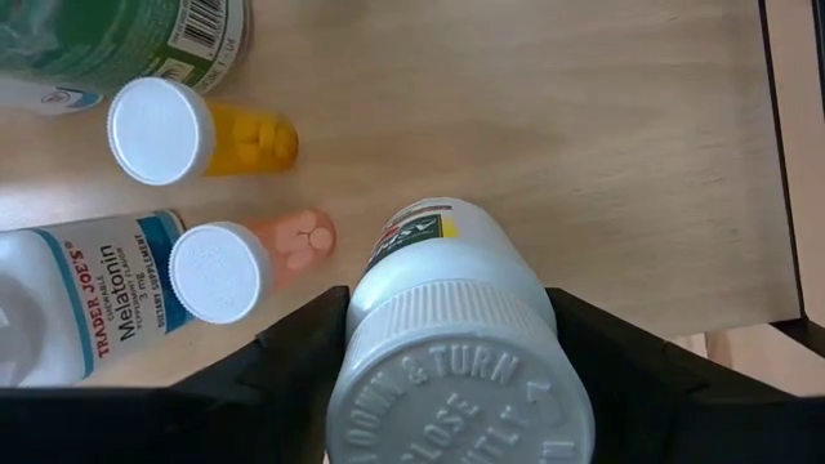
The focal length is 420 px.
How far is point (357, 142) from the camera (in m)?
0.157
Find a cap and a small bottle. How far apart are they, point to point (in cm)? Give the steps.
Cap: at (161, 124), depth ≈ 10.4 cm
Small bottle: at (184, 137), depth ≈ 10.3 cm
Gap across the image ≈ 0.7 cm
Depth gap = 10.4 − 10.3 = 0.1 cm
Distance = √(gap across the image² + depth gap²) = √(0.7² + 0.1²) = 0.7 cm
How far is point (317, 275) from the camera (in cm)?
16.8
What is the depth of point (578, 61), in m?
0.140
